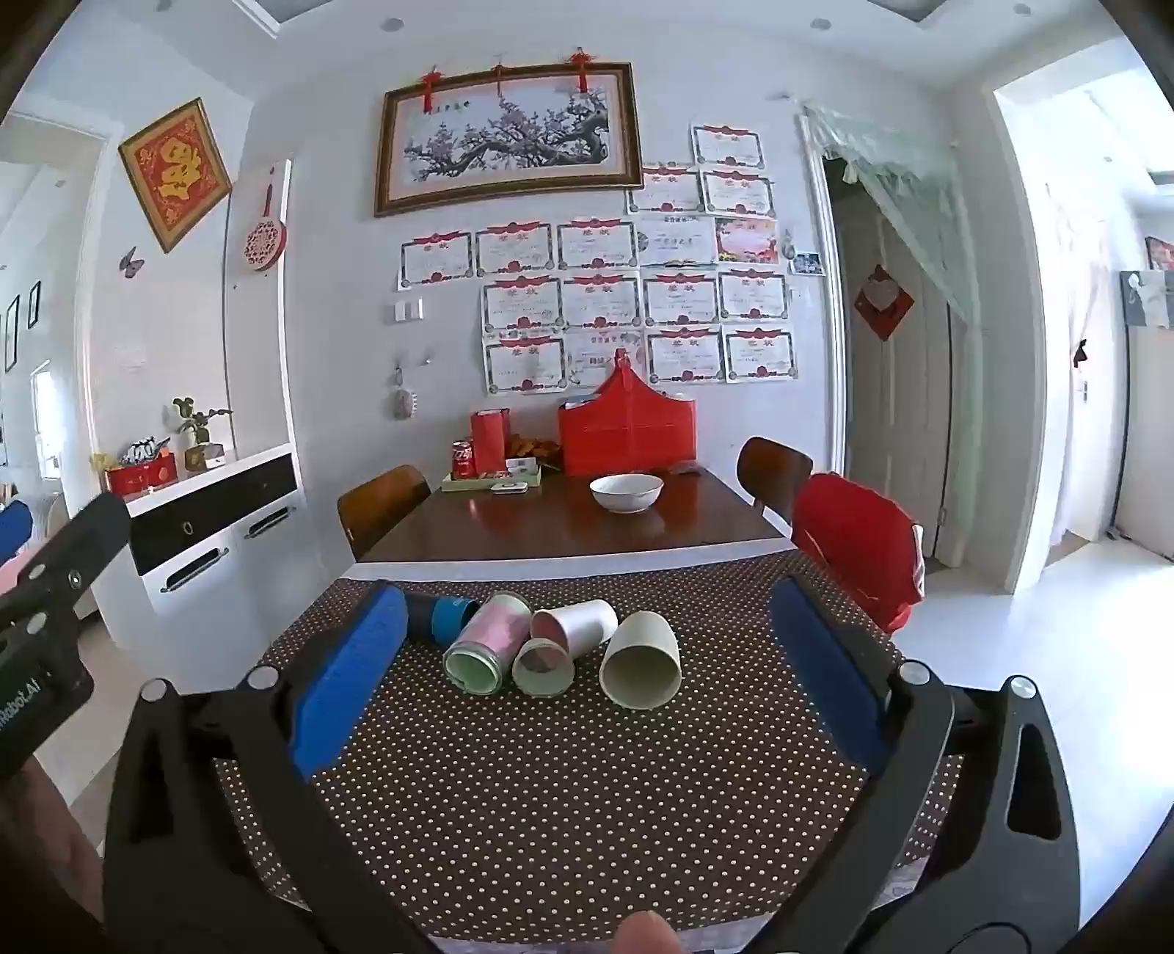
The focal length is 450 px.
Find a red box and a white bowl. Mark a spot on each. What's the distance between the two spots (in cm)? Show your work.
Red box: at (633, 428), depth ≈ 139.1 cm
White bowl: at (642, 498), depth ≈ 102.1 cm
Offset across the image ≈ 17.9 cm
Depth offset = 139.1 − 102.1 = 37.0 cm
Distance = √(offset across the image² + depth offset²) = √(17.9² + 37.0²) = 41.1 cm
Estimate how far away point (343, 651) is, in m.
0.080
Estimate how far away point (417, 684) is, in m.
0.464
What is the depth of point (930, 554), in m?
1.984
